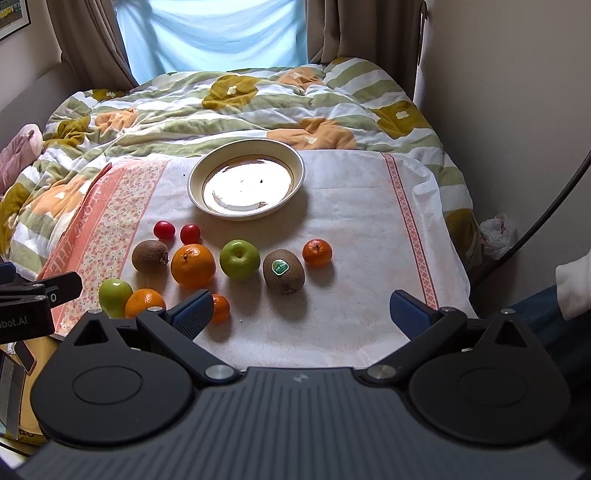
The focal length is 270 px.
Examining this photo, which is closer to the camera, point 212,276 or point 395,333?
point 395,333

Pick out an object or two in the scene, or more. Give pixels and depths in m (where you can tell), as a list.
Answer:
- black cable (550, 211)
- empty duck-print plate (246, 180): 0.474 m
- wall (517, 111): 0.598 m

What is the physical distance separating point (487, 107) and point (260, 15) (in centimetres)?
127.8

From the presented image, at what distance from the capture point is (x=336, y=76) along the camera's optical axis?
1.135 meters

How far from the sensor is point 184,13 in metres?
1.145

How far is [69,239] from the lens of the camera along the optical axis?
38.0 centimetres

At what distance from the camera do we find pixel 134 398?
41 millimetres

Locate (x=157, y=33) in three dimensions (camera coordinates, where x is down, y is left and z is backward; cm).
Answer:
(-118.9, 87.1, -120.9)

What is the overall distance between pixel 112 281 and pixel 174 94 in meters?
1.135

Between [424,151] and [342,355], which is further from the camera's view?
[424,151]

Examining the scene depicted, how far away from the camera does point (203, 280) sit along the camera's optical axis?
1.086ft

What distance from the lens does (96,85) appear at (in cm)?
122.7

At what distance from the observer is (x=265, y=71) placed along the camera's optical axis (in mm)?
1251

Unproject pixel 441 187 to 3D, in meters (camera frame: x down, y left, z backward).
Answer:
(-0.110, -0.387, -0.676)

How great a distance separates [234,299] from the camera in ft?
1.127

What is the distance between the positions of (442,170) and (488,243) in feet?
0.907

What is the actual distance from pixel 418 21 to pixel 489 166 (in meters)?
0.871

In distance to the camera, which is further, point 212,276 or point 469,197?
point 469,197
